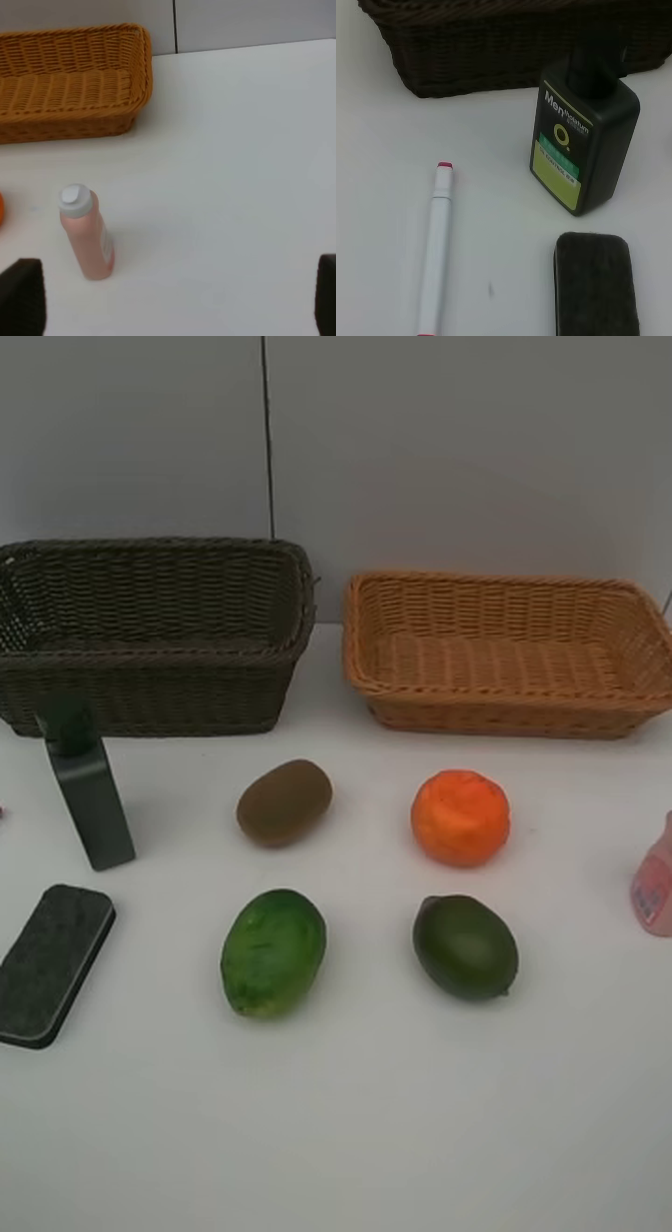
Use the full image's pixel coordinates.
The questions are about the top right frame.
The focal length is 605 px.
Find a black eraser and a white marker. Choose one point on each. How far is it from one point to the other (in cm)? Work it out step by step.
Black eraser: at (597, 311), depth ≈ 38.3 cm
White marker: at (433, 255), depth ≈ 42.1 cm
Gap across the image ≈ 11.1 cm
Depth gap = 42.1 - 38.3 = 3.8 cm
Total distance = √(gap across the image² + depth gap²) = √(11.1² + 3.8²) = 11.7 cm
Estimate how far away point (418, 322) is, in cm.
39.0
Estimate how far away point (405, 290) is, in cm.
41.0
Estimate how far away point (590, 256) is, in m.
0.409
